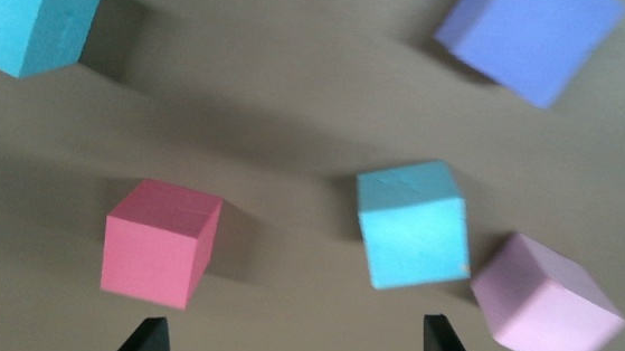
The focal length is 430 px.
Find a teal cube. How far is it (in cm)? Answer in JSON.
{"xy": [413, 225], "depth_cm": 26.1}
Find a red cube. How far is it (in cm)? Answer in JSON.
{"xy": [159, 242], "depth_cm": 27.3}
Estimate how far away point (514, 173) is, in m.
0.308
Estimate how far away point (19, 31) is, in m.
0.231
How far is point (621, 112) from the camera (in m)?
0.286
